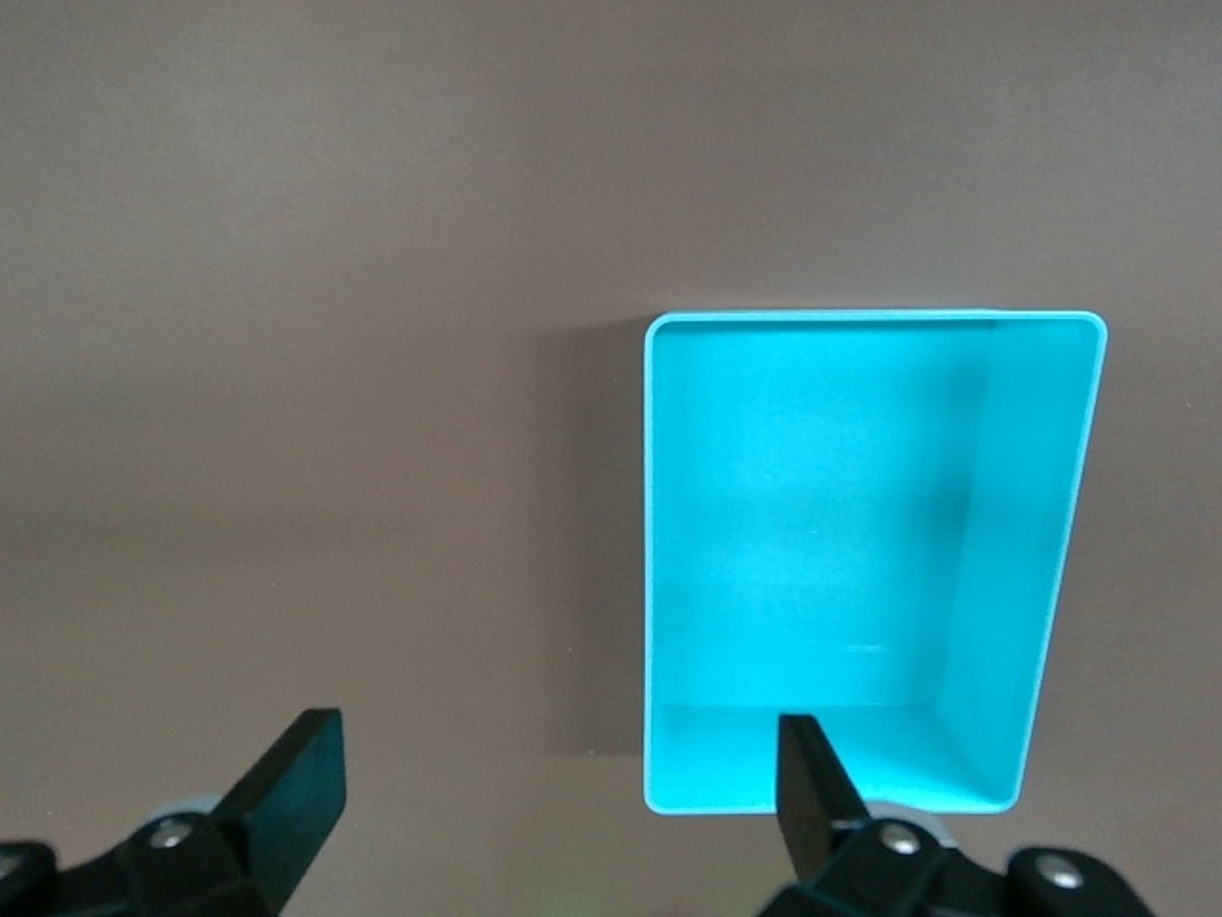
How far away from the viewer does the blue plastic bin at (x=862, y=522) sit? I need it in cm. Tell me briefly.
Depth: 52.3 centimeters.
